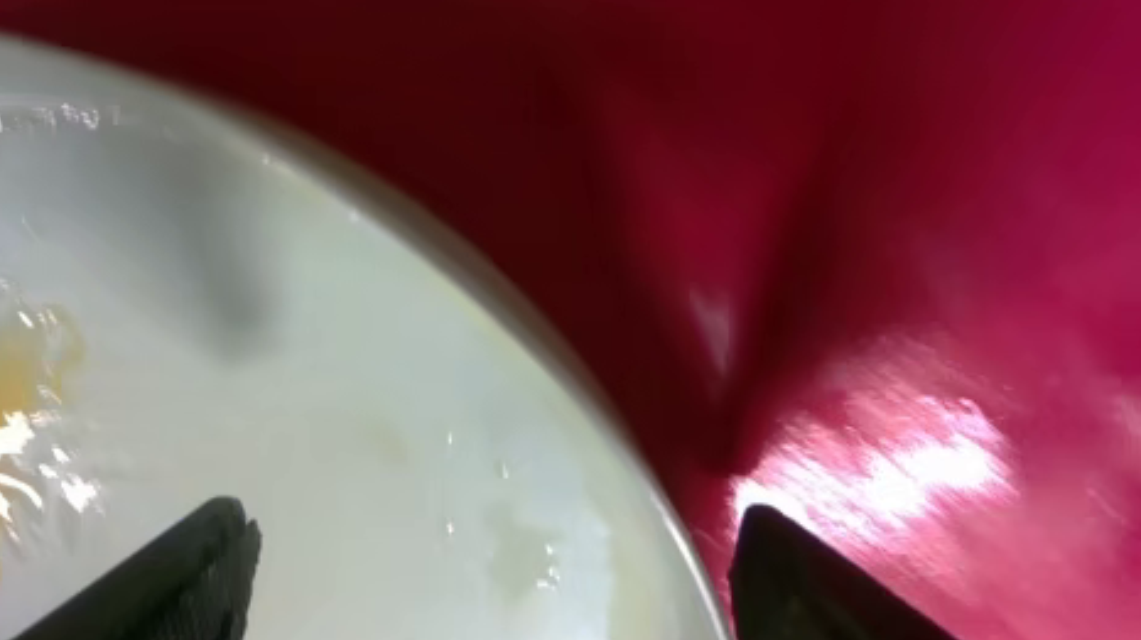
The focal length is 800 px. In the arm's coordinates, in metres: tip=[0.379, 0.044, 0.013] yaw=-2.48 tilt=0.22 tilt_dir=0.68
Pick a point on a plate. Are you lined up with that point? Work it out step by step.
Plate: at (199, 302)
Spot straight below the gripper: (516, 438)
Gap right in the image ≈ -0.048 m
Gap up in the image ≈ 0.016 m
Image right, in the arm's axes = (cos(yaw), sin(yaw)) = (cos(-2.48), sin(-2.48)) = (-0.789, -0.614)
Image up, in the arm's axes = (-sin(yaw), cos(yaw)) = (0.614, -0.789)
Move = gap right × image right + gap up × image up = -0.048 × (-0.789, -0.614) + 0.016 × (0.614, -0.789) = (0.048, 0.017) m
New position = tip + move = (0.379, 0.044) + (0.048, 0.017) = (0.427, 0.061) m
Distance to move = √(0.048² + 0.017²) = 0.051 m
Lined up (within 0.02 m)? 0.051 ≥ 0.02, so no
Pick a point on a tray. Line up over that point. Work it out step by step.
Tray: at (985, 104)
Spot straight below the gripper: (516, 438)
Gap right in the image ≈ 0.049 m
Gap up in the image ≈ 0.050 m
Image right, in the arm's axes = (cos(yaw), sin(yaw)) = (cos(-2.48), sin(-2.48)) = (-0.789, -0.614)
Image up, in the arm's axes = (-sin(yaw), cos(yaw)) = (0.614, -0.789)
Move = gap right × image right + gap up × image up = 0.049 × (-0.789, -0.614) + 0.050 × (0.614, -0.789) = (-0.008, -0.070) m
New position = tip + move = (0.379, 0.044) + (-0.008, -0.070) = (0.371, -0.026) m
Distance to move = √((-0.008)² + (-0.070)²) = 0.070 m
Already lined up (within 0.02 m)? 0.070 ≥ 0.02, so no
